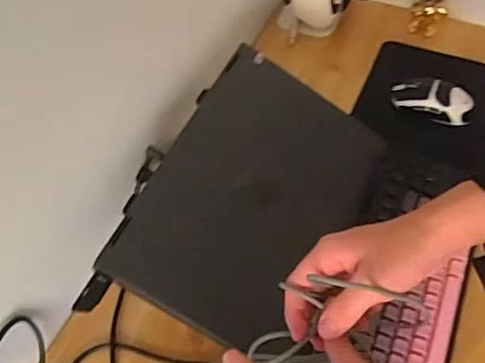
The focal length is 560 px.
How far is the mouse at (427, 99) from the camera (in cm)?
85.7
